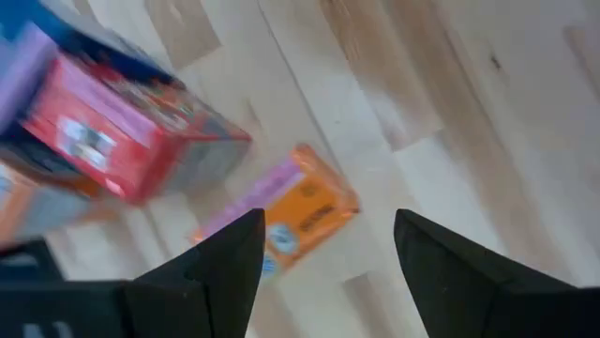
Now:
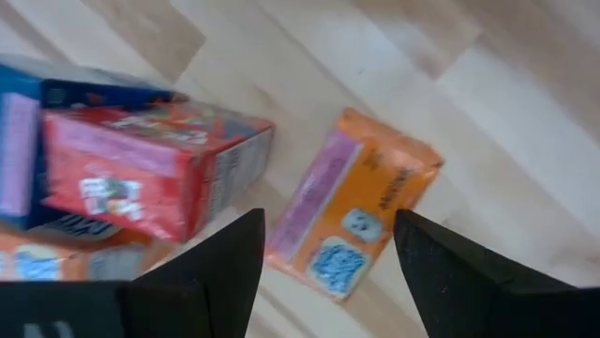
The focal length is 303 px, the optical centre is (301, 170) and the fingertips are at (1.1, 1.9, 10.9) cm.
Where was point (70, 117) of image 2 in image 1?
[76, 65]
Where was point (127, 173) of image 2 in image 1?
[106, 128]
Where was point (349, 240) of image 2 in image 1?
[267, 247]
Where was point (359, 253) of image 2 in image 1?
[271, 261]
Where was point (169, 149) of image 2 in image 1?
[150, 123]
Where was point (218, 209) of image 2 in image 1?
[171, 190]
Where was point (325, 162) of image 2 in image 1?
[270, 179]
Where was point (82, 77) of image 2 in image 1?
[100, 36]
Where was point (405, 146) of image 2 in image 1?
[336, 188]
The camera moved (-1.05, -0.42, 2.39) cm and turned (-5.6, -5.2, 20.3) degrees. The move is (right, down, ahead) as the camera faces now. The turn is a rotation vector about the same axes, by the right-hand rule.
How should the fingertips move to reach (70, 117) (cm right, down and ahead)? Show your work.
Match in image 1: (76, 65)
Lens distortion: small
Corrected for the turn = (76, 65) rotated by (5.6, 5.2, -20.3) degrees = (85, 117)
Parallax in x = 85 - 70 = 15 px
Pixels from centre = 85 - 301 = -216 px
Depth = (focal length × move right - pixels from centre × move ahead) / parallax = (303 × (-1.05) - (-216) × 2.39) / 15 = (-318.15 - (-516.24)) / 15 = 198.09 / 15 = 13.2 cm
Right of the camera = (x - centre x) × depth / focal length = (70 - 301) × 13.2 / 303 = -10.1 cm
Down from the camera = (y - centre y) × depth / focal length = (117 - 170) × 13.2 / 303 = -2.3 cm
From the fingertips = (right, down, depth) - fingertips = (-10.1, -2.3, 13.2) - (1.1, 1.9, 10.9) = (-11.2, -4.2, 2.3) cm
Between the fingers? no
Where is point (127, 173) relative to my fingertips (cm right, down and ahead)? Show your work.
Match in image 1: (106, 128)
Lens distortion: small
Corrected for the turn = (106, 128) rotated by (5.6, 5.2, -20.3) degrees = (134, 164)
Parallax in y = 164 - 173 = -9 px, too small to triangulate
Depth ≈ 12.4 cm
Right of the camera = (x - centre x) × depth / focal length = (127 - 301) × 12.4 / 303 = -7.1 cm
Down from the camera = (y - centre y) × depth / focal length = (173 - 170) × 12.4 / 303 = 0.1 cm
From the fingertips = (right, down, depth) - fingertips = (-7.1, 0.1, 12.4) - (1.1, 1.9, 10.9) = (-8.2, -1.8, 1.5) cm
Between the fingers? no
